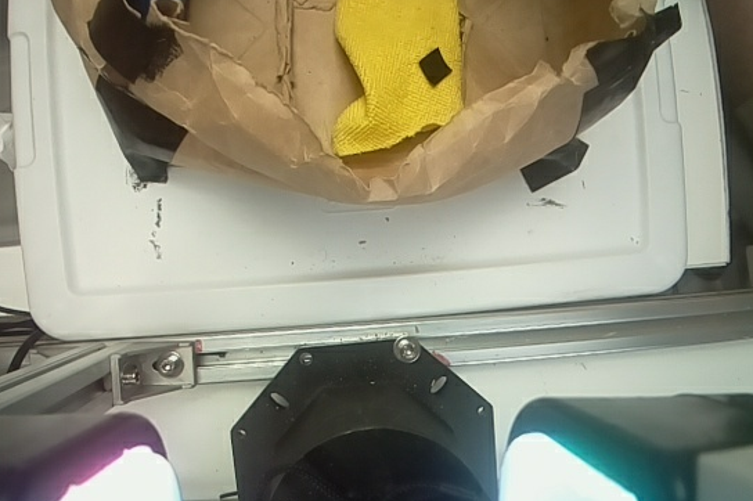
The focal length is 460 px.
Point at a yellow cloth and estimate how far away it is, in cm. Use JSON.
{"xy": [392, 20], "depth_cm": 25.8}
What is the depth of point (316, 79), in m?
0.270
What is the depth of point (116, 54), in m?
0.157
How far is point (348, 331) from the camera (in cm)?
28.8
